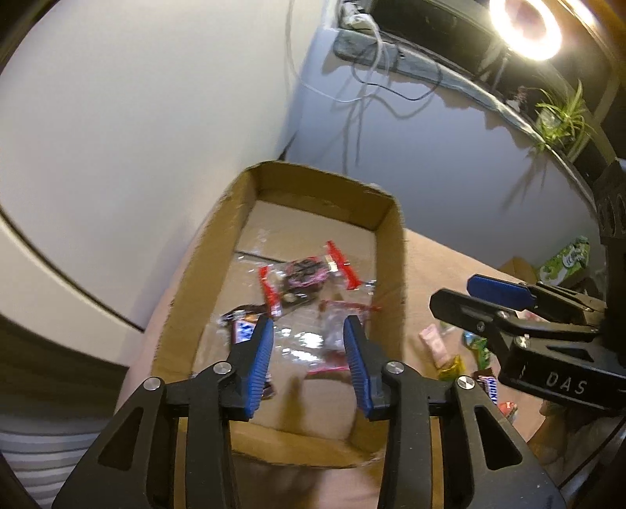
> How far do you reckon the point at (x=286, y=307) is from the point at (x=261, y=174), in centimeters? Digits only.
14.5
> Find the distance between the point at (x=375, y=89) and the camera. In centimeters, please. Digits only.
45.4
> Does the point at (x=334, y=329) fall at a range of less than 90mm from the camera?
No.
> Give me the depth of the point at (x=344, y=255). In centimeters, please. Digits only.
26.0
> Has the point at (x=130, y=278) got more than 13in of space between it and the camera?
No.
